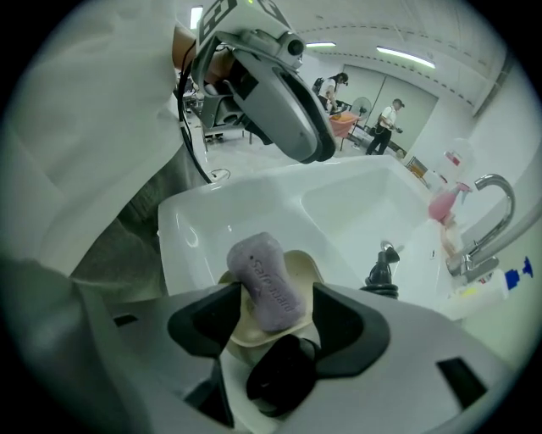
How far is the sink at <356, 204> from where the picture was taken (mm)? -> Approx. 418 mm
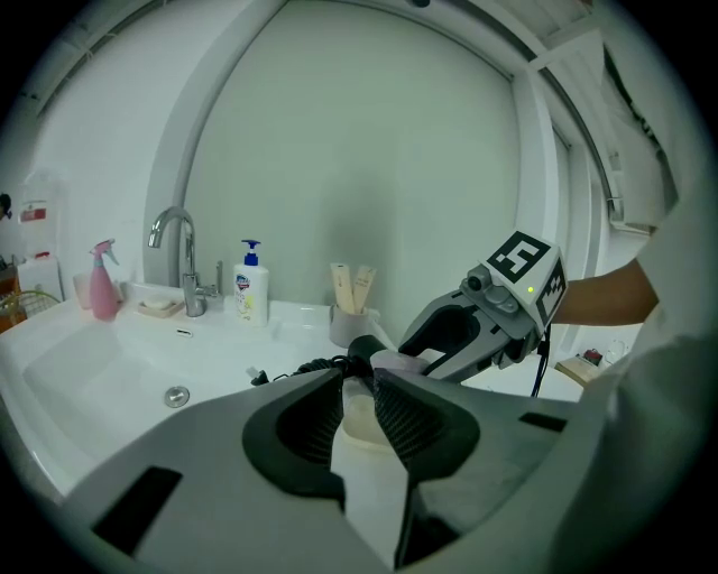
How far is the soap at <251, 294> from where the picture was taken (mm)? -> Approx. 368 mm
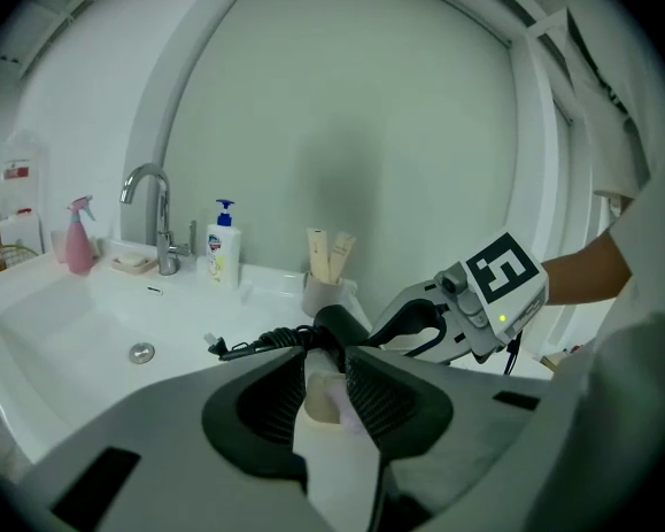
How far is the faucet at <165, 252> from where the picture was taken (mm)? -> Approx. 328 mm
